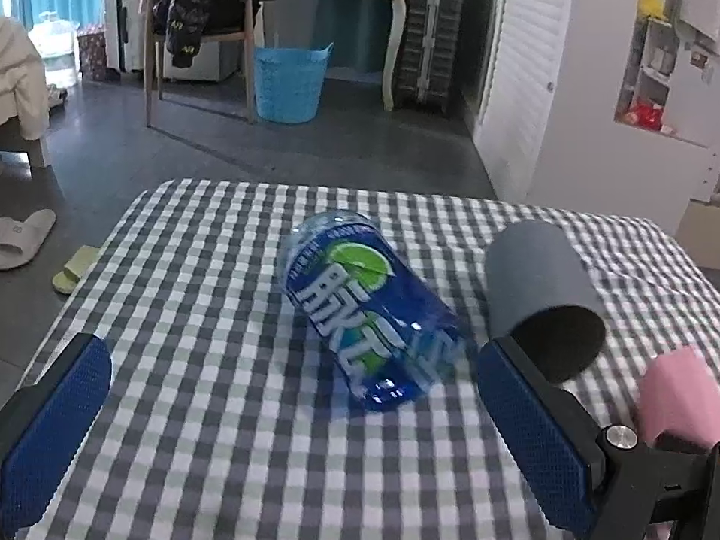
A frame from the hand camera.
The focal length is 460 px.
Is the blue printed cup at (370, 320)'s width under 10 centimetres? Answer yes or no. Yes
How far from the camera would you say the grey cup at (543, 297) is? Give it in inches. 9 inches
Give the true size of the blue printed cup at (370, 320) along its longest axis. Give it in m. 0.12 metres
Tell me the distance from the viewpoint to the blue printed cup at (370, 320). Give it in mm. 214 millimetres
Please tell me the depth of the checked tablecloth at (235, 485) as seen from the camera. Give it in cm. 19 centimetres
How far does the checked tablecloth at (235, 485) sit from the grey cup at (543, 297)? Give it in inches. 7 inches
